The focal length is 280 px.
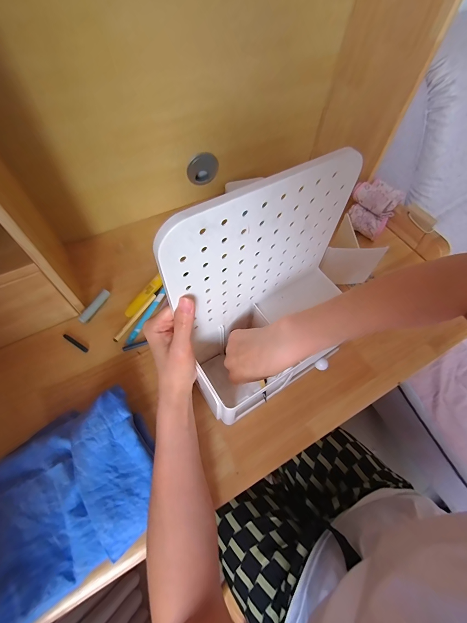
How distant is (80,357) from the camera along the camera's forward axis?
1.435 ft

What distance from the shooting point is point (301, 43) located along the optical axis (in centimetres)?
49.0

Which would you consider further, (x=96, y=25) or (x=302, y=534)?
(x=302, y=534)

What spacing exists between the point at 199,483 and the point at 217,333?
0.175 meters

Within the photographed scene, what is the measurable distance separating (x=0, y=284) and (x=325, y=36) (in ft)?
2.156

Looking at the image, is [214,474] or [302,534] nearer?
[214,474]

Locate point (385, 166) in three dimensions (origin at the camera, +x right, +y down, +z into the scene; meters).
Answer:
(0.358, -0.340, 0.663)

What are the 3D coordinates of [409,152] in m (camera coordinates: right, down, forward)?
(0.390, -0.353, 0.626)

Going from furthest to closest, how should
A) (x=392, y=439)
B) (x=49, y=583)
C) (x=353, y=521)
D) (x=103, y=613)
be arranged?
1. (x=392, y=439)
2. (x=103, y=613)
3. (x=353, y=521)
4. (x=49, y=583)

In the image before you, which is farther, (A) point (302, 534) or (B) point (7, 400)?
(A) point (302, 534)

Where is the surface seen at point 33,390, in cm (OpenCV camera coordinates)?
(-29.3, 11.5, 41.2)

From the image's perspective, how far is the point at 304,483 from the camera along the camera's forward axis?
574 mm

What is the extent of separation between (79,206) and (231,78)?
0.342 meters

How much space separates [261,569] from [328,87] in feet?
2.966

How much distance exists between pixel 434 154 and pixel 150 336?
2.304 feet

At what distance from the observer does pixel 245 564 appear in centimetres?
49.4

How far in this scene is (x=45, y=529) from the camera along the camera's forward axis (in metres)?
0.320

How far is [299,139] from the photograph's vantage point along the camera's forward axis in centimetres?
64.0

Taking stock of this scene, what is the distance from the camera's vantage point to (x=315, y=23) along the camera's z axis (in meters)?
0.475

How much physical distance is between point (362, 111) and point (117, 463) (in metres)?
0.722

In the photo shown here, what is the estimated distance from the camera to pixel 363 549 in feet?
1.303

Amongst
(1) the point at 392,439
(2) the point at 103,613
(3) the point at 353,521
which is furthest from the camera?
(1) the point at 392,439

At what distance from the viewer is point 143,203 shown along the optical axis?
559 mm
